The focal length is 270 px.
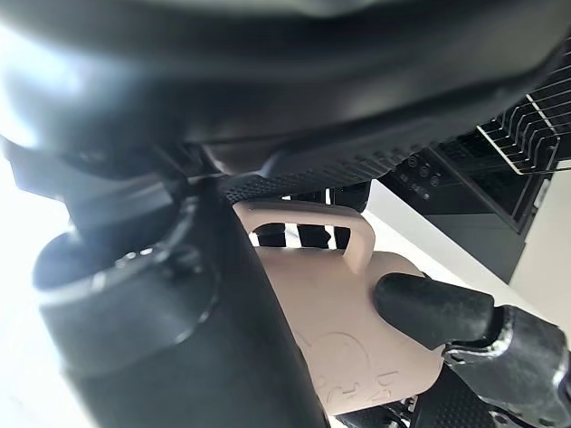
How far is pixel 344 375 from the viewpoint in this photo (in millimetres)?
104

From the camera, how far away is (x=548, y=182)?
0.499 metres

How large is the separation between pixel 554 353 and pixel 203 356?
0.105 meters

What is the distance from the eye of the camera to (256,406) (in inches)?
2.50

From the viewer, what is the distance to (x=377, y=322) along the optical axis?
111 mm

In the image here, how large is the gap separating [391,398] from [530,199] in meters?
0.560

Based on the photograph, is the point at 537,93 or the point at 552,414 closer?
the point at 552,414

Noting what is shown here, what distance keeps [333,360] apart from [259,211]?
0.065 metres

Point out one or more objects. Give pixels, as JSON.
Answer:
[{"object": "handle", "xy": [360, 241]}]

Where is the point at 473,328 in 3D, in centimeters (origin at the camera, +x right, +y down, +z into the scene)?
(6.5, 3.9, 9.3)

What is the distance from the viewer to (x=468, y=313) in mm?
96

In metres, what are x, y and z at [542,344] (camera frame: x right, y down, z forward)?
(0.081, 0.041, 0.084)

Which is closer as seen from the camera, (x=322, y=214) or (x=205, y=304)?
(x=205, y=304)

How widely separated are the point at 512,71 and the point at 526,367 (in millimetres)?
88

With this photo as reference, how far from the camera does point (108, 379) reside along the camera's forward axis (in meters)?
0.057

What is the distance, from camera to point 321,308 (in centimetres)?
10.5

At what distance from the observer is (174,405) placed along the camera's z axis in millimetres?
59

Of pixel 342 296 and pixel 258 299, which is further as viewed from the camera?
pixel 342 296
